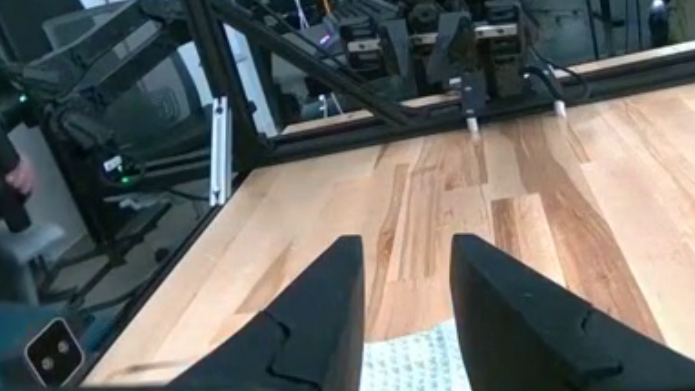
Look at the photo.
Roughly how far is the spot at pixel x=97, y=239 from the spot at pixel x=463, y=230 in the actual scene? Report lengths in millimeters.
2648

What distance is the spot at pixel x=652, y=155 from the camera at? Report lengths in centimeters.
54.5

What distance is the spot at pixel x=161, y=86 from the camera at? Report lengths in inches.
101.6

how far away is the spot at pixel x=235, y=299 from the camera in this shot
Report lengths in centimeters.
50.4

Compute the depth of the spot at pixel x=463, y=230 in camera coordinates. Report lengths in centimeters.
51.1

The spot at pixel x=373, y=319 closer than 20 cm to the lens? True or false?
false

